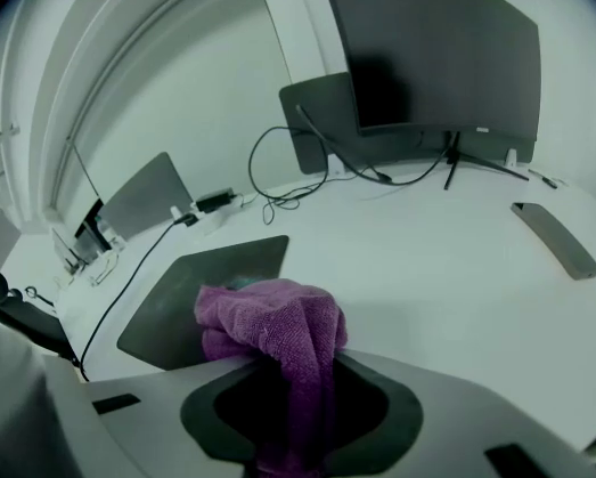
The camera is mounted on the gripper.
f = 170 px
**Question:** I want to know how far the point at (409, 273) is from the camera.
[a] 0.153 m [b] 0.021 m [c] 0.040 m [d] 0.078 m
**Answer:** [a]

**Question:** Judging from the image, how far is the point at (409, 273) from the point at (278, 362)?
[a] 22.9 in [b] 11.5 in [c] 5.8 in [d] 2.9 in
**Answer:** [c]

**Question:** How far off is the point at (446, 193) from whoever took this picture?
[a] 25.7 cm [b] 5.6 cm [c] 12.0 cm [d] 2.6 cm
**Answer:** [a]

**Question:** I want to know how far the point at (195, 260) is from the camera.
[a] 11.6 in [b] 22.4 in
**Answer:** [a]

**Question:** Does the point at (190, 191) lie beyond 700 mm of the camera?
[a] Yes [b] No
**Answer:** [a]

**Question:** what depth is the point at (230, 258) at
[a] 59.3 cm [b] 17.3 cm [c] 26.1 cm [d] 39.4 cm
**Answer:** [c]

